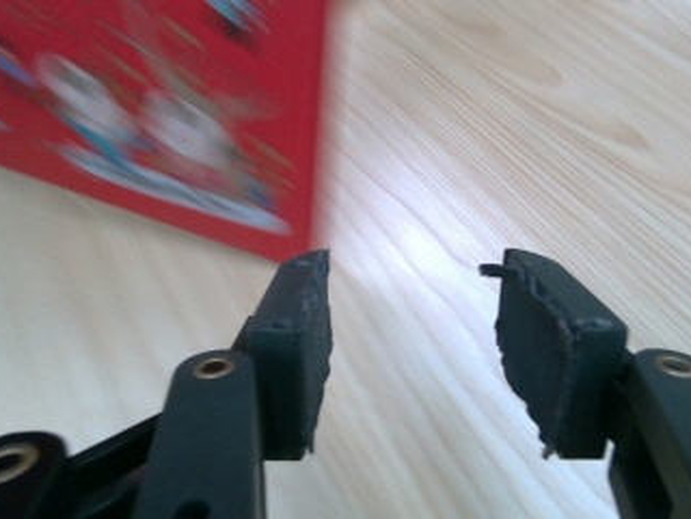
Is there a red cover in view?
yes
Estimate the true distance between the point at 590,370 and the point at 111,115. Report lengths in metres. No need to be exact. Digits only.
0.19
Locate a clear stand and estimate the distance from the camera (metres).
not found
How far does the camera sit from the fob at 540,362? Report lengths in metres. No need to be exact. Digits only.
not found
